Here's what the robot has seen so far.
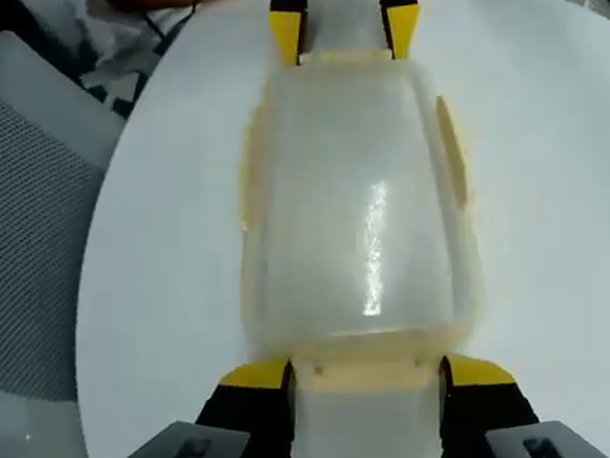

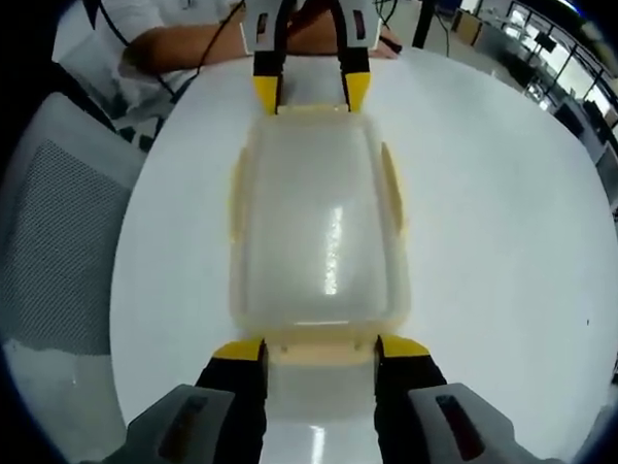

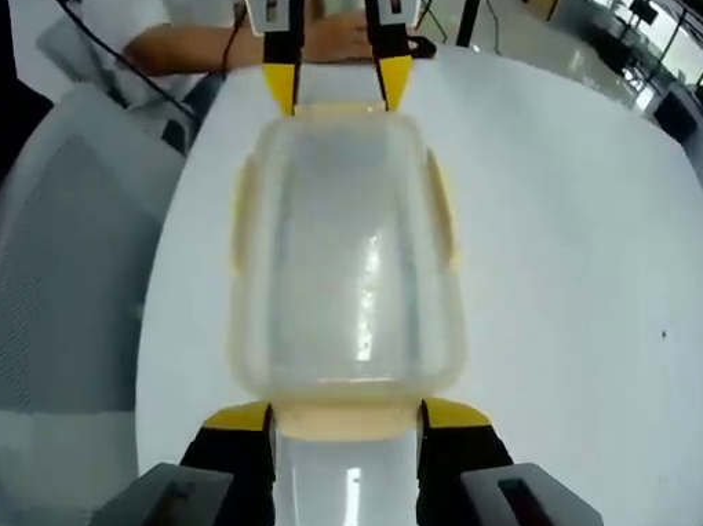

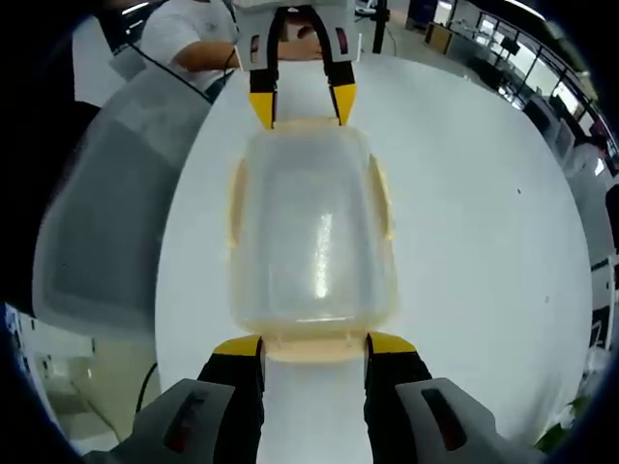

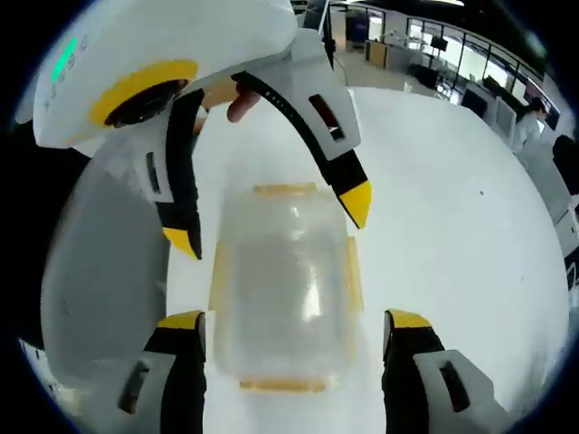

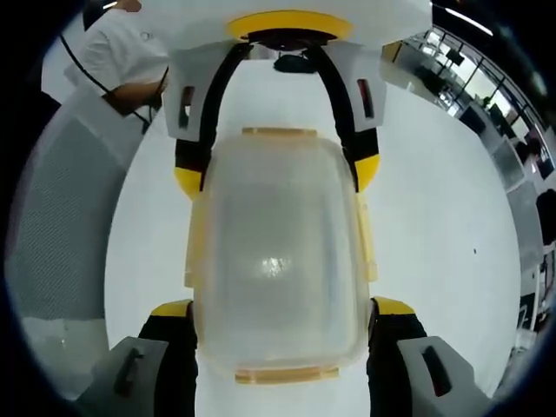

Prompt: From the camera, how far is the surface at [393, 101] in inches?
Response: 12.9 inches.

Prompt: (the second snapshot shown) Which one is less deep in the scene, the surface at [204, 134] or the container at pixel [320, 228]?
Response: That would be the container at pixel [320, 228].

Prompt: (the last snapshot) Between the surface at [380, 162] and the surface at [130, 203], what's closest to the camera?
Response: I'd say the surface at [130, 203].

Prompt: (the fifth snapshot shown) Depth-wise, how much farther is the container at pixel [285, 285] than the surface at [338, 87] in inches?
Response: 5.5 inches.

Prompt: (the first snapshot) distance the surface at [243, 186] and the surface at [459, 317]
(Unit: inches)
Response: About 5.2 inches.

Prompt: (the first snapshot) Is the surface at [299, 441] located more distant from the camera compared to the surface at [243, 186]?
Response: no

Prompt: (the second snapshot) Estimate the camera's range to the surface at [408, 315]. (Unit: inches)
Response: About 4.8 inches.

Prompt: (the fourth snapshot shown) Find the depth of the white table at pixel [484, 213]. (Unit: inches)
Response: It's 8.6 inches away.

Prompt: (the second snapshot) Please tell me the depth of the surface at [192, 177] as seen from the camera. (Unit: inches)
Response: Depth: 6.6 inches.

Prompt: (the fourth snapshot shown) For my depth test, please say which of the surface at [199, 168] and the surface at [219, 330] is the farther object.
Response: I think the surface at [199, 168].

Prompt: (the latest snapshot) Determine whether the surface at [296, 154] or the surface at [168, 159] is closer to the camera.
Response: The surface at [296, 154], by the look of it.

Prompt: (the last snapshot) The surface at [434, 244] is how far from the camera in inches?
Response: It's about 7.6 inches away.

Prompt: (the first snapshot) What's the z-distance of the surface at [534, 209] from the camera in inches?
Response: About 5.2 inches from the camera.

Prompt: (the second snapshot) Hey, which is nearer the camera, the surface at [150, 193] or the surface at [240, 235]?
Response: That's the surface at [240, 235].

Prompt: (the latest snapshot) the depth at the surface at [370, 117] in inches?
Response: Roughly 3.4 inches from the viewpoint.

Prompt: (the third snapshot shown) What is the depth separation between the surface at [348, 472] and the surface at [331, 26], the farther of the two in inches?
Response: Close to 5.0 inches.

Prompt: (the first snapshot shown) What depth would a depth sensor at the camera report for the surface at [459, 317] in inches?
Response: The camera is 4.8 inches from the surface at [459, 317].

